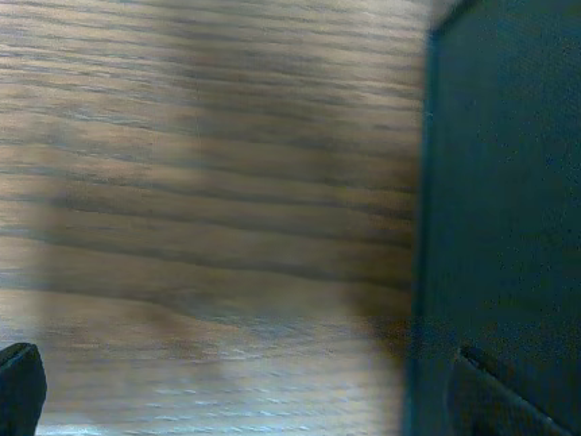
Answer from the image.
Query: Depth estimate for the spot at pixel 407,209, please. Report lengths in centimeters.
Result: About 17.2 cm.
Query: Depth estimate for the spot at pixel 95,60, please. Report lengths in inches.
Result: About 6.0 in.
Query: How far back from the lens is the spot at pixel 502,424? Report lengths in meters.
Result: About 0.080 m.
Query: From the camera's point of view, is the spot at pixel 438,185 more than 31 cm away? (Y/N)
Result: N.
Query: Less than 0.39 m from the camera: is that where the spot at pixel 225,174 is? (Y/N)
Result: Y.
